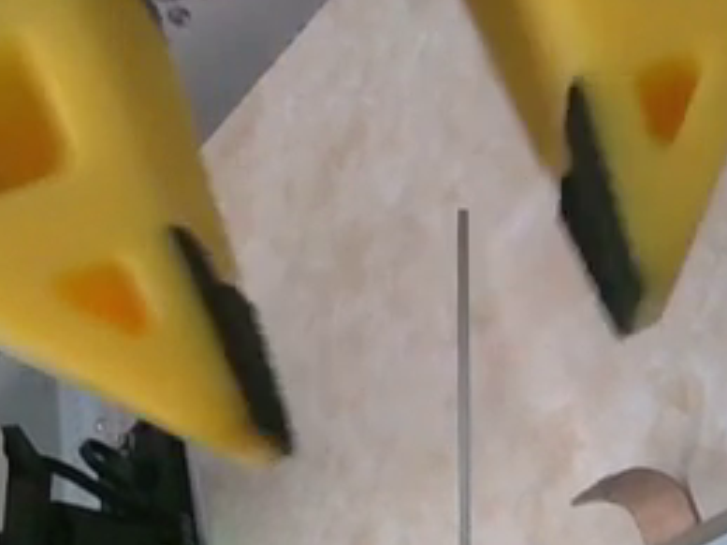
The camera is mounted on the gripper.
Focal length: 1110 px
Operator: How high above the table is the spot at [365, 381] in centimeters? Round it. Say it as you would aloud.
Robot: zero centimetres
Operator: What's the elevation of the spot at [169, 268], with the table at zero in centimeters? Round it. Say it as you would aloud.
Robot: twenty-eight centimetres
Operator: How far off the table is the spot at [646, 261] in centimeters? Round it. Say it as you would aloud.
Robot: twenty-five centimetres
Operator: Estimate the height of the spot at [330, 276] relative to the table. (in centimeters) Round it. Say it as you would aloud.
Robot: zero centimetres
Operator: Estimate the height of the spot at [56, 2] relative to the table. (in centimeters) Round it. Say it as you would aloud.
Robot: twenty-nine centimetres
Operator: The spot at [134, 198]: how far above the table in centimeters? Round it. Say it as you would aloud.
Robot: twenty-eight centimetres
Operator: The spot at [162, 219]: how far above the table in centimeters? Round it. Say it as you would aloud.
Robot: twenty-eight centimetres
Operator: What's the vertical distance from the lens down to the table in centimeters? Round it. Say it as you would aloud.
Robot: thirty-one centimetres
